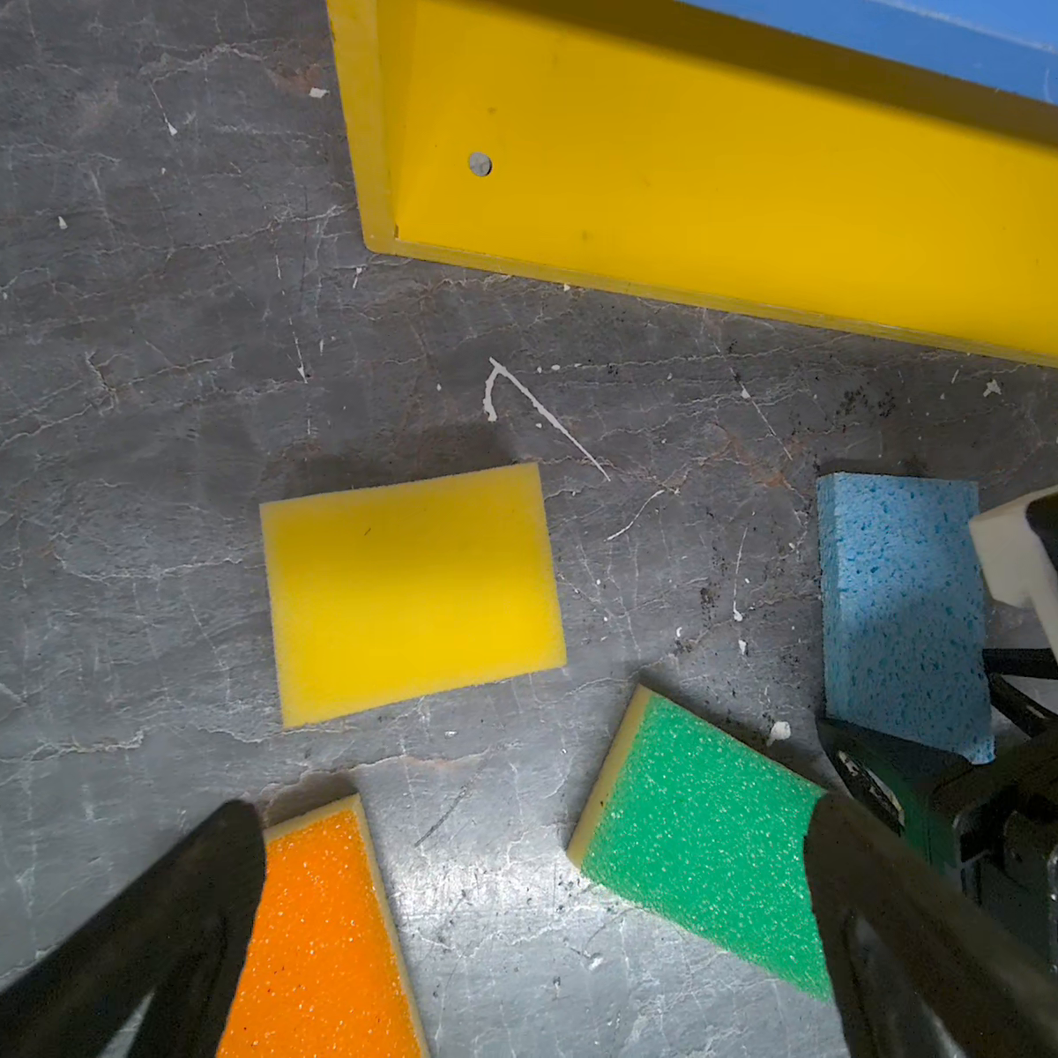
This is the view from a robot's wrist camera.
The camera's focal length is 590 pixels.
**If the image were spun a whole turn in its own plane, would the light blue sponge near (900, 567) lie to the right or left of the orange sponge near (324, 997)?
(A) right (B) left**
A

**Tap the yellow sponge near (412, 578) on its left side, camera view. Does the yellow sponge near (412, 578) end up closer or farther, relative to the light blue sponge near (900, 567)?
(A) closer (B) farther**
A

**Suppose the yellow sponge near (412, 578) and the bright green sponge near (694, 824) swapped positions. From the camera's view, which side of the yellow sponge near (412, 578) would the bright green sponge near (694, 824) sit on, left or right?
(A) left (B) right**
A

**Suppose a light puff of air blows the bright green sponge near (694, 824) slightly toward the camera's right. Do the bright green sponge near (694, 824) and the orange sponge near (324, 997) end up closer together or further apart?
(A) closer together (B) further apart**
B

